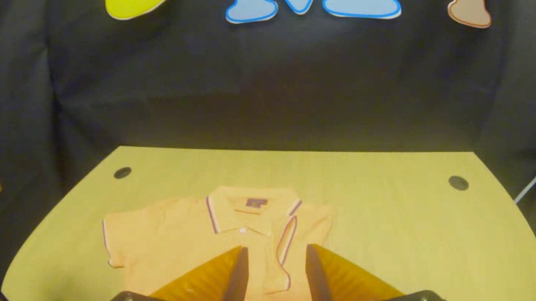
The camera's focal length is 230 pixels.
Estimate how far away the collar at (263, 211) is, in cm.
42.8
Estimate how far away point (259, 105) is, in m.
0.542
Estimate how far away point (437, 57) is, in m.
0.396
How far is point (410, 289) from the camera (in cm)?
23.5
